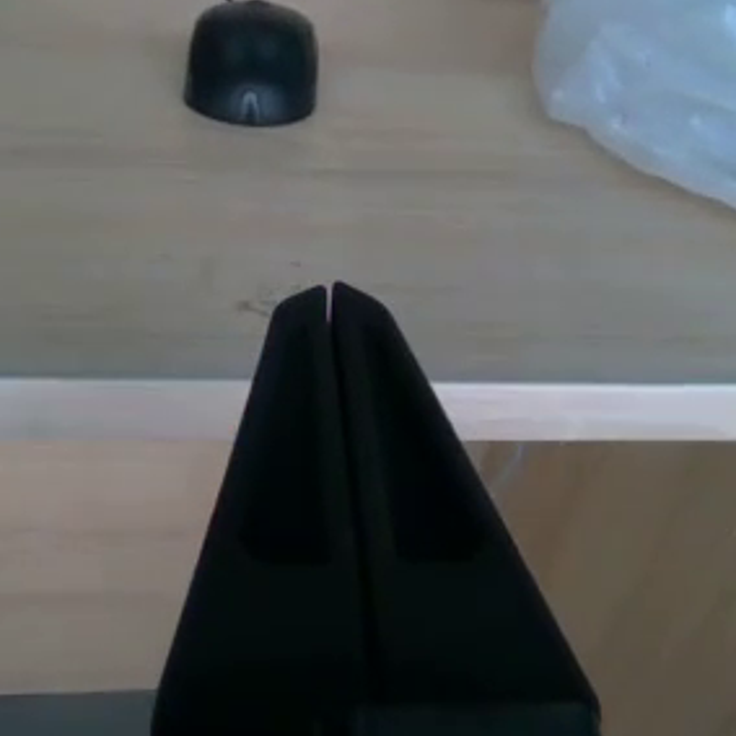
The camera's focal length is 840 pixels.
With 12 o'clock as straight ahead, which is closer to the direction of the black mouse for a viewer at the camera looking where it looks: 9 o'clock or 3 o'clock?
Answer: 9 o'clock
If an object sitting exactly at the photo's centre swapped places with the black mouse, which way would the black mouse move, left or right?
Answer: right
